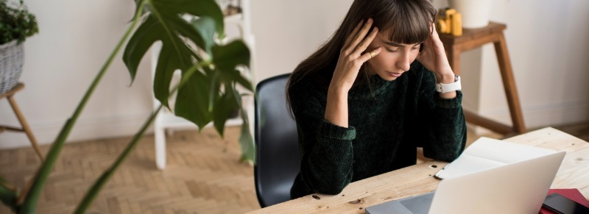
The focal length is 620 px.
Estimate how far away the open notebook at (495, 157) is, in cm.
162.8
